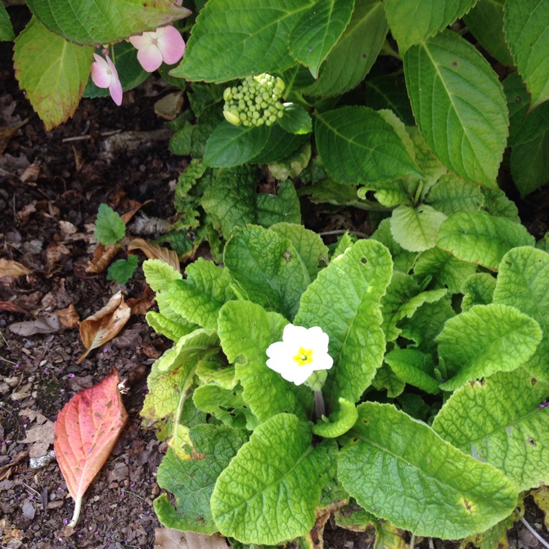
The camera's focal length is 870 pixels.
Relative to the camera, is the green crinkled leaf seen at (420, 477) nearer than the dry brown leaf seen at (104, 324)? Yes.
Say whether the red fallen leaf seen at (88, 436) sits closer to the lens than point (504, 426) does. No.
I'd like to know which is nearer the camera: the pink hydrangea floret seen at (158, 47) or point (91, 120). The pink hydrangea floret seen at (158, 47).
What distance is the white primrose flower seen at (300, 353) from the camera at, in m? Around 0.397 m.
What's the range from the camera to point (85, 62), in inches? Around 17.7 in.
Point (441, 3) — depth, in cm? Around 40.3 cm.
